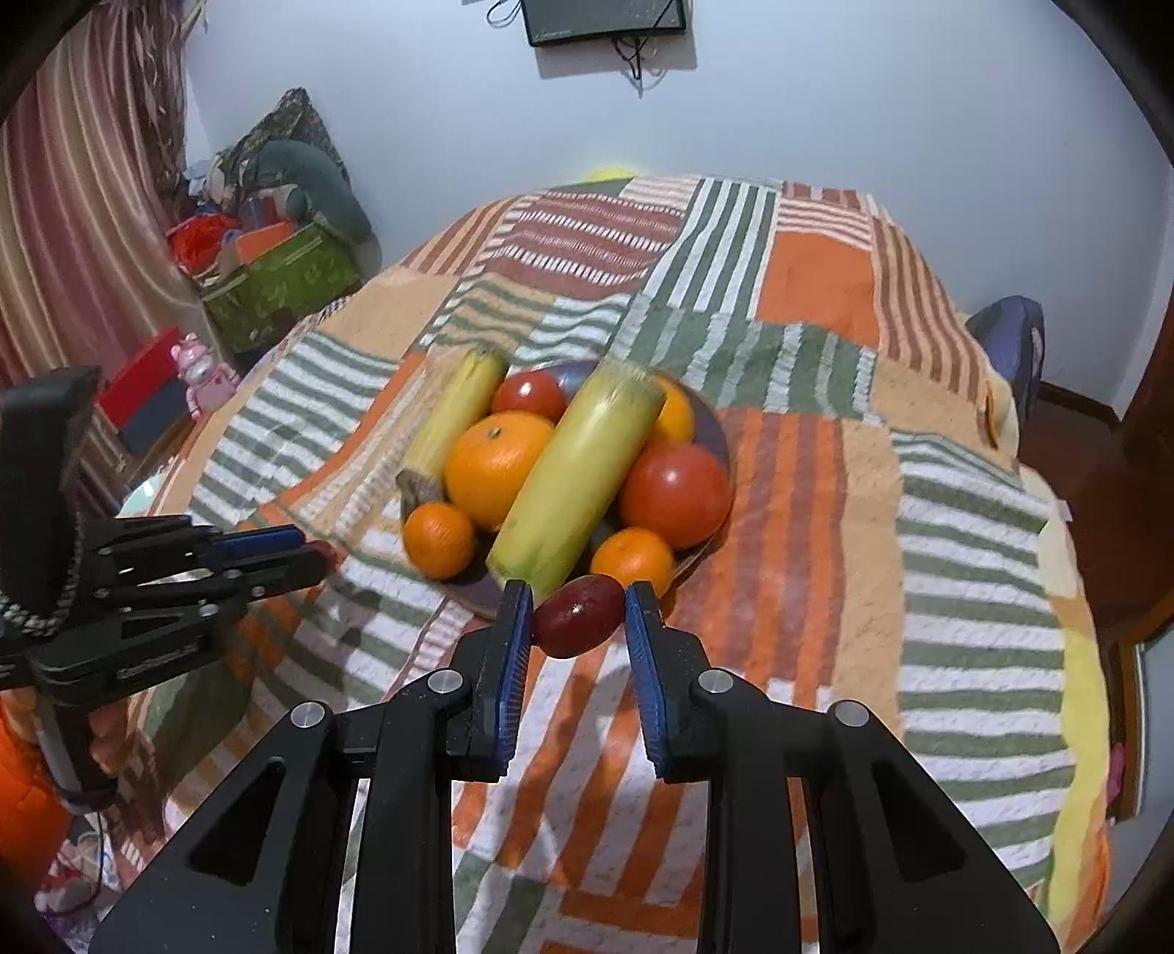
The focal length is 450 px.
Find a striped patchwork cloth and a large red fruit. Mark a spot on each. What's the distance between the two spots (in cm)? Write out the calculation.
Striped patchwork cloth: at (890, 564), depth: about 18.1 cm
Large red fruit: at (679, 492), depth: about 18.5 cm
Difference in the image plane: about 11.7 cm
Depth difference = 18.5 - 18.1 = 0.4 cm
Distance = sqrt(difference in the image plane^2 + depth difference^2) = sqrt(11.7^2 + 0.4^2) = 11.7 cm
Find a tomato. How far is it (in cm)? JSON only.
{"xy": [536, 392], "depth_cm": 26.2}
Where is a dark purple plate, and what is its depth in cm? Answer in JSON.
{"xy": [470, 588], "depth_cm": 21.4}
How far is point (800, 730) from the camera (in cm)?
6.3
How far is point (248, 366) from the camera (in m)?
1.290
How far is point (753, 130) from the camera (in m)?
0.816
